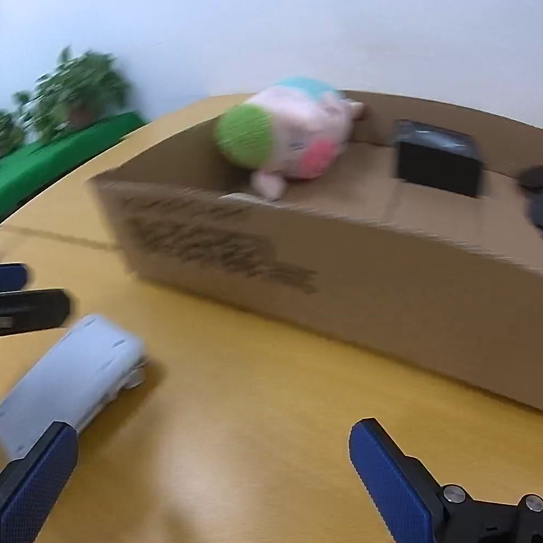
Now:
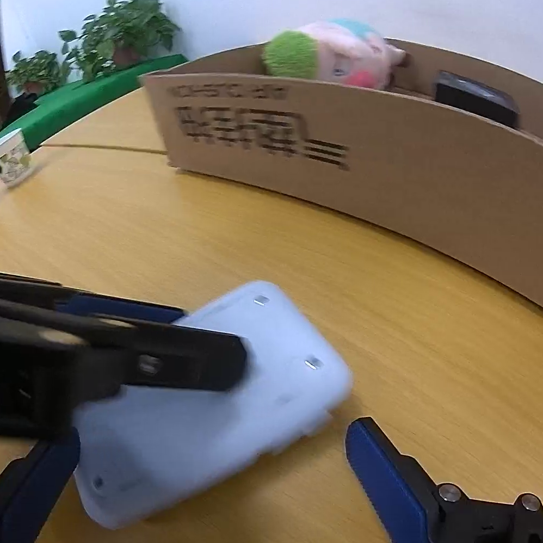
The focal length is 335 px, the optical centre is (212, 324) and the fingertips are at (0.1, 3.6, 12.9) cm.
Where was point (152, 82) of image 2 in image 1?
[103, 192]
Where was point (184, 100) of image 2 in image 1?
[136, 214]
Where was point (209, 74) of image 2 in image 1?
[160, 187]
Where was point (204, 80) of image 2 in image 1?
[155, 195]
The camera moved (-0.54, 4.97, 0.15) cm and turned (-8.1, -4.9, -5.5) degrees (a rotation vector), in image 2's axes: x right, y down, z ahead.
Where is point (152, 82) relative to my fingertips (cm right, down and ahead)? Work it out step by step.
Same point in image 1: (103, 192)
Lens distortion: too large to triangulate
Estimated depth ≈ 19.2 cm
Right of the camera ≈ -4.3 cm
Down from the camera ≈ -17.5 cm
Offset = (right, down, depth) - fingertips = (-4.3, -17.5, 19.2) - (0.1, 3.6, 12.9) = (-4.4, -21.1, 6.3) cm
Between the fingers? no
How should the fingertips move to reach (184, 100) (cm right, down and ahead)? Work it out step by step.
Same point in image 1: (136, 214)
Lens distortion: too large to triangulate
Estimated depth ≈ 18.8 cm
Right of the camera ≈ -1.9 cm
Down from the camera ≈ -15.1 cm
Offset = (right, down, depth) - fingertips = (-1.9, -15.1, 18.8) - (0.1, 3.6, 12.9) = (-2.0, -18.7, 5.9) cm
Between the fingers? no
